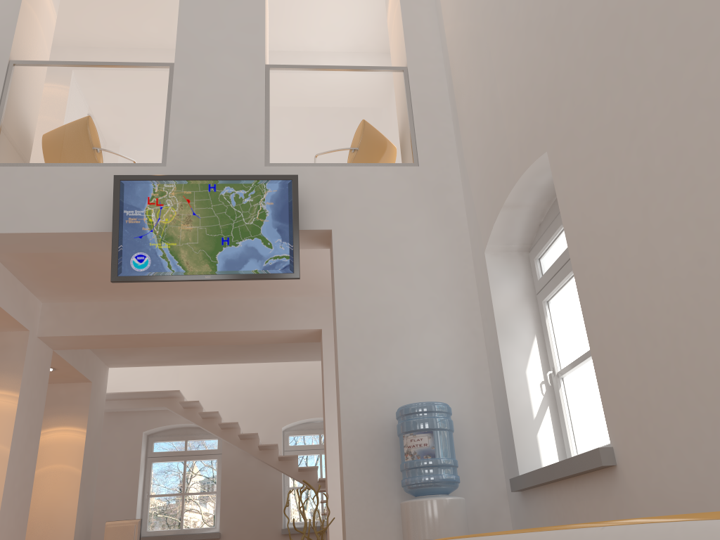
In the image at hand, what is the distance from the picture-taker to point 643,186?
8.36 feet

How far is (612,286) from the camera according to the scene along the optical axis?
2.82 meters

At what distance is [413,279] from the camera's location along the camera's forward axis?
16.0 feet

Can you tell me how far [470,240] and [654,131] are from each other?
264 cm

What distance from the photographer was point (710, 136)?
2.14 m

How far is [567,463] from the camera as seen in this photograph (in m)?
3.16

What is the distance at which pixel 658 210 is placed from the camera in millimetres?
2449

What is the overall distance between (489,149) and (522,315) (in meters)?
1.23

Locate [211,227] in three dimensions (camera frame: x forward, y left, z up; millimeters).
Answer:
(4735, 1129, 323)

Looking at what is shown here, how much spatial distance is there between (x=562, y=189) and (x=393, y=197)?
2.04 m

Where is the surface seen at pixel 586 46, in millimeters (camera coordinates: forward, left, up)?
(3023, -1096, 1082)

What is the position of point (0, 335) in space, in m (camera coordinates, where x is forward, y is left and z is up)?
(6.67, 3.84, -0.70)

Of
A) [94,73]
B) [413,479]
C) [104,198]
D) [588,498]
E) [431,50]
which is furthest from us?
[431,50]

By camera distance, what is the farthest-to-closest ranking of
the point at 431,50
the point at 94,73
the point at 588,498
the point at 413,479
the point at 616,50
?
the point at 431,50 → the point at 94,73 → the point at 413,479 → the point at 588,498 → the point at 616,50

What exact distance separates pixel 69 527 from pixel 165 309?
130 inches

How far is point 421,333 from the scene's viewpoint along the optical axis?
4703 mm

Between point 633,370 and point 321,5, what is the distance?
674 cm

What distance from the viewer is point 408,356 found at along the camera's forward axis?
4.62 meters

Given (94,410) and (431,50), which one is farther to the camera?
(94,410)

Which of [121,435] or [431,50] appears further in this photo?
[121,435]

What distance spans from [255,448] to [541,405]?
6500 millimetres

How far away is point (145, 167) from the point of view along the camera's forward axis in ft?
16.7

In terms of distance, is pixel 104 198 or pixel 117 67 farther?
pixel 117 67
